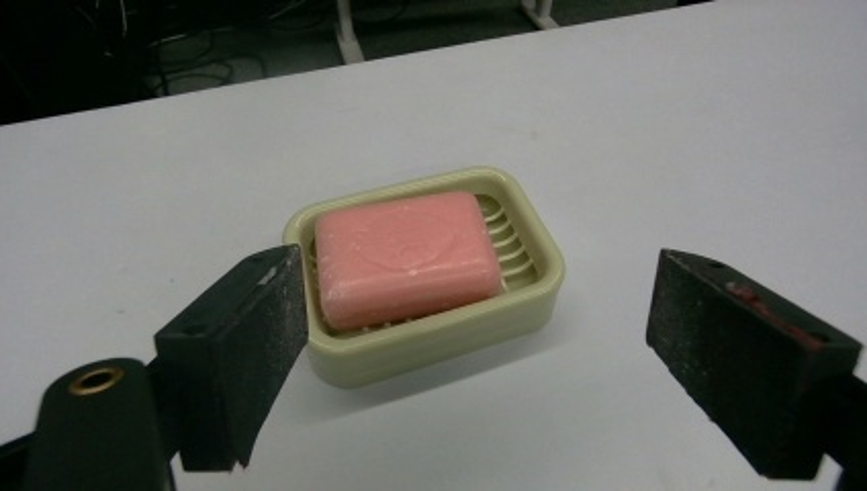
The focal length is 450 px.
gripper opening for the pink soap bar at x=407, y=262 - 73 mm
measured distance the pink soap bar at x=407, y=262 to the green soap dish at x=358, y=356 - 43 mm
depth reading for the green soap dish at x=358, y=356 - 181 mm
